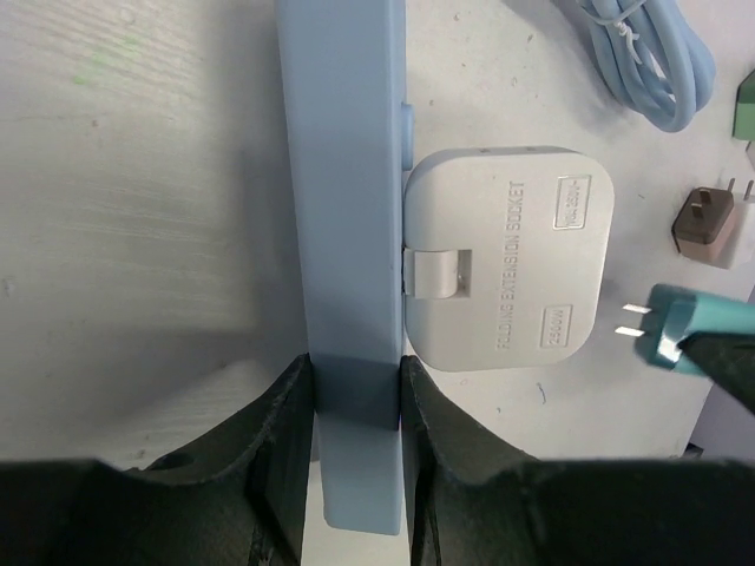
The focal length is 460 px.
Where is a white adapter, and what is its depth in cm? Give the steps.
Location: (509, 255)
Endpoints: (404, 259), (604, 259)
Size in the image = 604 − 404 = 200 px
Actual size ≈ 5.4 cm
Distance = focal length × actual size / size in the image = 460 × 5.4 / 200 = 12.4 cm
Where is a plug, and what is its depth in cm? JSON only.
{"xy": [697, 330], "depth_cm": 22.6}
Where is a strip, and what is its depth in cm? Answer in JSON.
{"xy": [342, 178], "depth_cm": 11.0}
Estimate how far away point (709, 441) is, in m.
0.654
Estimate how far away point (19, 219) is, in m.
0.106
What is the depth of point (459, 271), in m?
0.127
